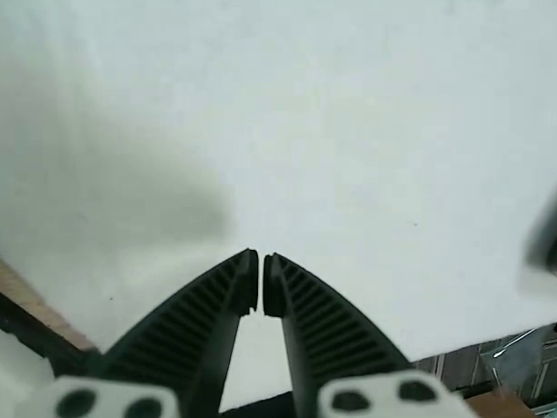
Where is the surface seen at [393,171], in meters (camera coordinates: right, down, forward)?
(0.041, -0.013, 0.147)

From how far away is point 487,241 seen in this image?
0.173 m

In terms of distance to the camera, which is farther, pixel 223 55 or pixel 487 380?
pixel 487 380

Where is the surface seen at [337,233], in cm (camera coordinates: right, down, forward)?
(2.2, 0.9, 15.1)

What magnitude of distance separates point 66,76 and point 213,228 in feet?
0.197

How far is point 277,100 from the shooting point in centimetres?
12.5

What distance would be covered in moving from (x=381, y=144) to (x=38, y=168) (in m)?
0.106

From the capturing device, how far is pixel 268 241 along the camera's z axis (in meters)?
0.143

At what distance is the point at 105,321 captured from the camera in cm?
13.7

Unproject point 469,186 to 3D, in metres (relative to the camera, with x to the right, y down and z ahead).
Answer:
(0.073, -0.009, 0.160)

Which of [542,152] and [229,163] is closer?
[229,163]

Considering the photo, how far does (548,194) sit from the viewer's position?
0.565ft

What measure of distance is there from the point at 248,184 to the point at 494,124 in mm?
93

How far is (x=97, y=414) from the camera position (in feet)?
0.227

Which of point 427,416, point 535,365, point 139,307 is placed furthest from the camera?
point 535,365

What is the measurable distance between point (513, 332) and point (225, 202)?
0.158 metres

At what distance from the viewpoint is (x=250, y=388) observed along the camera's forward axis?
16.8 cm

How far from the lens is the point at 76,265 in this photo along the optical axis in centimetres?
12.6

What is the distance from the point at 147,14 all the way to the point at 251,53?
0.095ft

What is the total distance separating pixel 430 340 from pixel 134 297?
12.9 centimetres

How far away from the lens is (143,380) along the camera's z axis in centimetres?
8.2

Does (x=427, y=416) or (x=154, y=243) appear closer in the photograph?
(x=427, y=416)

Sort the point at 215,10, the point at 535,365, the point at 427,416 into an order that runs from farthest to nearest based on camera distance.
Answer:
the point at 535,365
the point at 215,10
the point at 427,416
